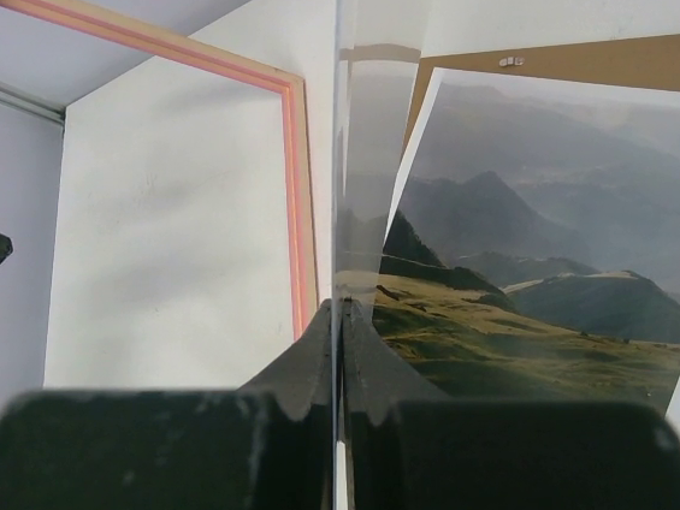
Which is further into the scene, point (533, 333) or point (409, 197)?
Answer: Point (409, 197)
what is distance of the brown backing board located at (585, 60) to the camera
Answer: 0.413m
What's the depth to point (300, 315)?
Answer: 0.535m
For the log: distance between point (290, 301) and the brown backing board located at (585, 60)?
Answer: 0.383m
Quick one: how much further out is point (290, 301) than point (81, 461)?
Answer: 0.516m
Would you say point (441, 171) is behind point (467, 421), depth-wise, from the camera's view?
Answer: Yes
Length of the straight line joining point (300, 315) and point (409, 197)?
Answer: 0.181m
